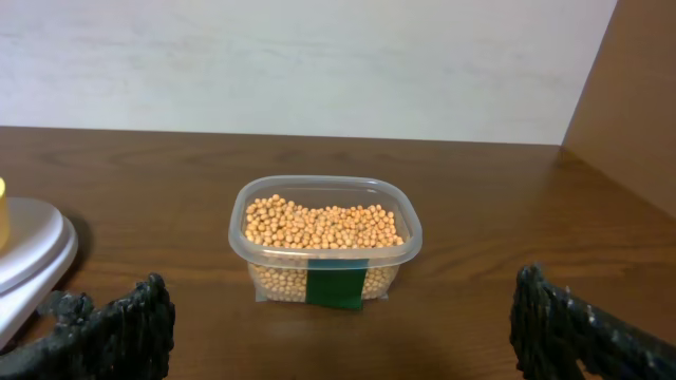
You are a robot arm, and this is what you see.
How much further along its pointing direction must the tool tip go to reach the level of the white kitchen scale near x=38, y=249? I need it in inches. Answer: 6.2 inches
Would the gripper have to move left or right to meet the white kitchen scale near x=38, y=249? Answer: Left
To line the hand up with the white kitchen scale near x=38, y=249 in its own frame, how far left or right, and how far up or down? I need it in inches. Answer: 9.6 inches left, then 3.6 inches down
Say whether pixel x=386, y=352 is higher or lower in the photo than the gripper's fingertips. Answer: Lower
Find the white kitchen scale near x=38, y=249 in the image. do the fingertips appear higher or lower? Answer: Lower
